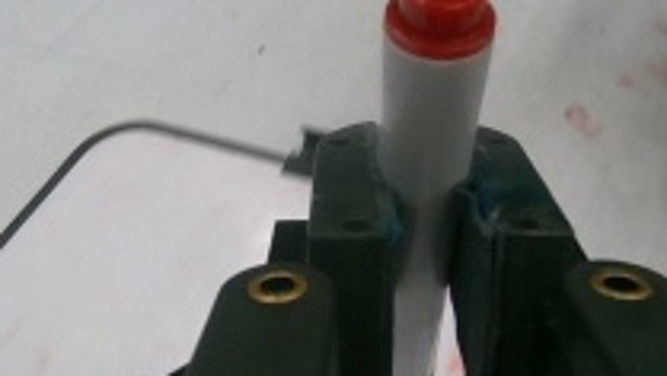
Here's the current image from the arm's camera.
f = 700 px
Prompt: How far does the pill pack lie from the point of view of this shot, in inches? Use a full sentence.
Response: This image doesn't seem to have a pill pack in it.

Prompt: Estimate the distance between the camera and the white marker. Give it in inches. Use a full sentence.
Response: The white marker has a depth from the camera of 3.5 inches.

